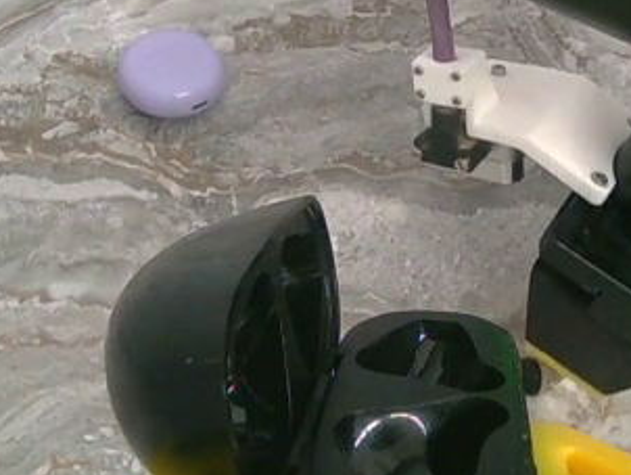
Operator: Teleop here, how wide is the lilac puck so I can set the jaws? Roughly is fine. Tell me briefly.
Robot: Close to 5 cm.
